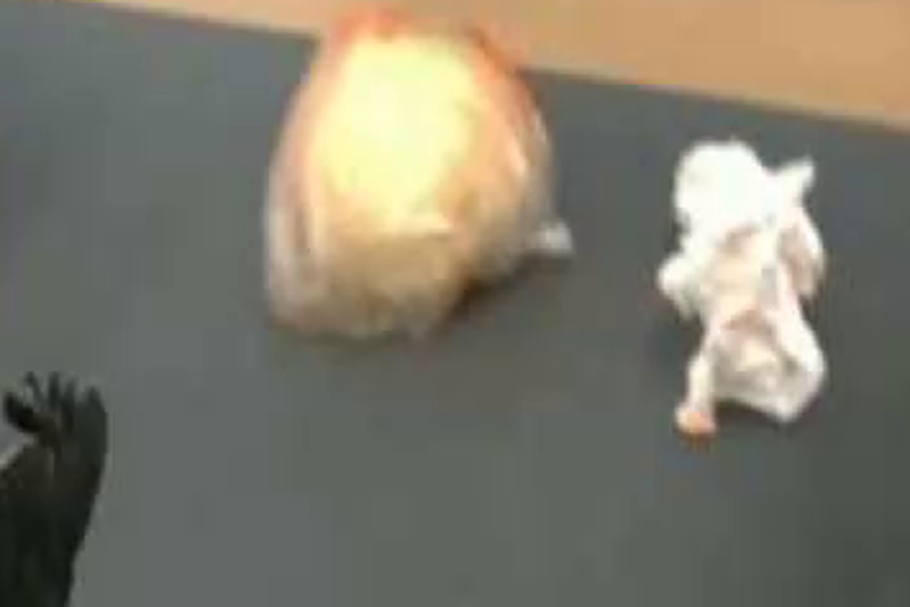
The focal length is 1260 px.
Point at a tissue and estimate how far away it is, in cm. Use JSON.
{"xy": [749, 277], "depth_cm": 31.9}
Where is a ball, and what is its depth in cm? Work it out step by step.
Pixel: (403, 175)
Edges: (268, 176), (553, 166)
Size in pixels = √((553 - 268)² + (176 - 166)²) = 285 px
Actual size ≈ 8.6 cm
Depth = focal length · actual size / size in pixels = 1260 · 8.6 / 285 = 38.0 cm
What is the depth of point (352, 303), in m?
0.364
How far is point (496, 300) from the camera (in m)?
0.388
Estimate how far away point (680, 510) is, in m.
0.319
